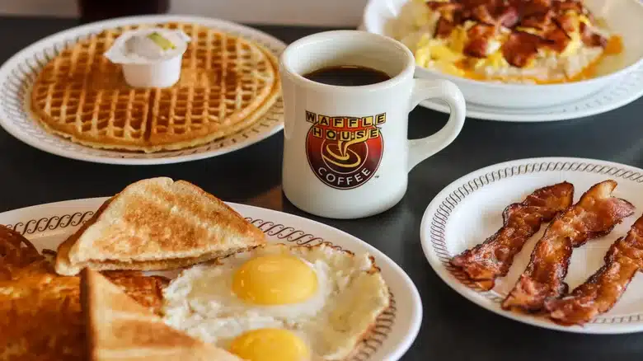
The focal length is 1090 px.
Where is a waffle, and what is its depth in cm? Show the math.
Location: (157, 112)
Edge pixels: (31, 105), (279, 82)
Apparent size = sqrt((279 - 31)^2 + (105 - 82)^2) = 249 px
True size ≈ 17.6 cm
Distance from the camera = focal length * true size / apparent size = 1090 * 17.6 / 249 = 77.0 cm
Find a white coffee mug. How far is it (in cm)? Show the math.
Location: (355, 124)
Edge pixels: (332, 217), (377, 35)
Apparent size = sqrt((377 - 332)^2 + (217 - 35)^2) = 187 px
True size ≈ 11.3 cm
Distance from the camera = focal length * true size / apparent size = 1090 * 11.3 / 187 = 65.9 cm
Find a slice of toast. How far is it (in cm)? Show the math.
Location: (157, 230)
Edge pixels: (58, 246), (258, 228)
Apparent size = sqrt((258 - 58)^2 + (246 - 228)^2) = 201 px
True size ≈ 11.4 cm
Distance from the camera = focal length * true size / apparent size = 1090 * 11.4 / 201 = 61.8 cm
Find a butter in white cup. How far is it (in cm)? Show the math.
Location: (149, 56)
Edge pixels: (107, 58), (182, 54)
Apparent size = sqrt((182 - 107)^2 + (58 - 54)^2) = 75 px
True size ≈ 5.4 cm
Distance from the camera = focal length * true size / apparent size = 1090 * 5.4 / 75 = 78.5 cm
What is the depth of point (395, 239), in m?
0.67
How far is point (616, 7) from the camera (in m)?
0.89
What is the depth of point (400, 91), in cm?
64.1
